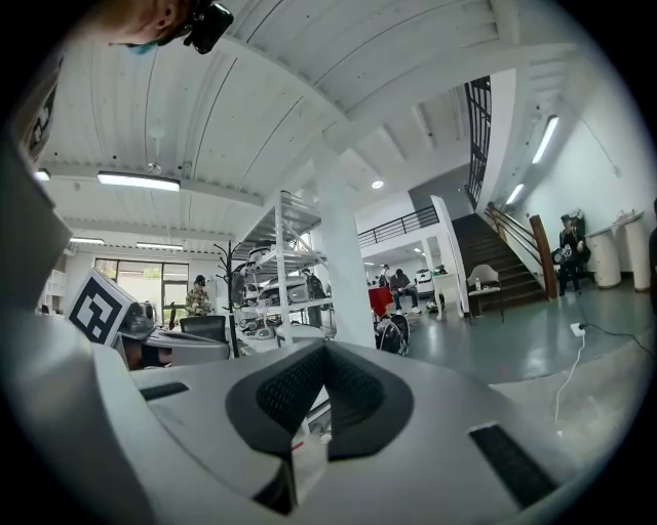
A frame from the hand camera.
Checking pixel column 412, row 178 against pixel column 250, row 133, the one with less depth is pixel column 250, row 133.
For pixel column 390, row 311 versus pixel column 407, row 266, the deeper object is pixel column 407, row 266.
The range from the camera to pixel column 204, row 259 is 4.20 metres.
